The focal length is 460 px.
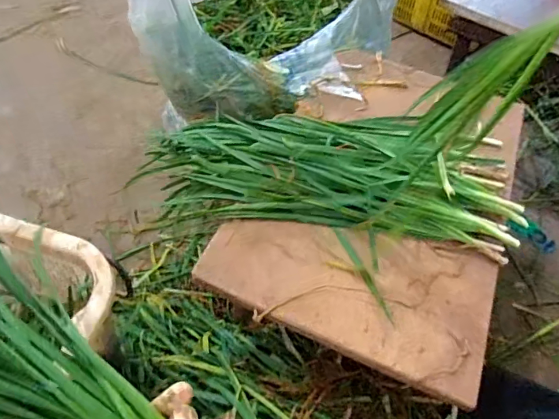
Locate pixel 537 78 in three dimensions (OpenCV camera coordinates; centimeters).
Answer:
(74.8, -37.9, 132.3)

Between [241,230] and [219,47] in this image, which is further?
[219,47]

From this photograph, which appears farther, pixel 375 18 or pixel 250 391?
pixel 375 18

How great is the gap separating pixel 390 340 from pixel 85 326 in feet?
1.136

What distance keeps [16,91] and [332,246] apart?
1043mm

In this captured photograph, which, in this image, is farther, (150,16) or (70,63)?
(70,63)

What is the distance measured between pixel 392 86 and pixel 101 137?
0.712 meters

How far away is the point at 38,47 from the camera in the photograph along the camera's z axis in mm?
1304

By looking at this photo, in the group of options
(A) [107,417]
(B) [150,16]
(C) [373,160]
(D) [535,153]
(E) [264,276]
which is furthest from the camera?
(D) [535,153]

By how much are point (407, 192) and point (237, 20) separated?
610mm

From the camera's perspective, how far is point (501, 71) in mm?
349

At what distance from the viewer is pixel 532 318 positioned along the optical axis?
951mm

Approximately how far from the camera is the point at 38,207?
99.7 cm

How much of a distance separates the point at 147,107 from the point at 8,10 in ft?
1.960

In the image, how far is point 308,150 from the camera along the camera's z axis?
0.635 metres

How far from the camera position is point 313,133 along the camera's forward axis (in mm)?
656

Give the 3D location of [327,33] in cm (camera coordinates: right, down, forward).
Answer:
(8.7, -31.7, 81.7)

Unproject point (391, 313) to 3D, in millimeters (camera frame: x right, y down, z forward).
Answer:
(131, 122, 537)

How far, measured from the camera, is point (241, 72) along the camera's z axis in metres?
0.797

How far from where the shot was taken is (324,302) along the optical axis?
1.764ft

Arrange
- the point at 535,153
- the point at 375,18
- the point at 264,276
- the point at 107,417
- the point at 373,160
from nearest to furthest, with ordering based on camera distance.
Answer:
the point at 107,417
the point at 264,276
the point at 373,160
the point at 375,18
the point at 535,153

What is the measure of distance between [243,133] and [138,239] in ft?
1.427

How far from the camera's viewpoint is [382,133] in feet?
2.125
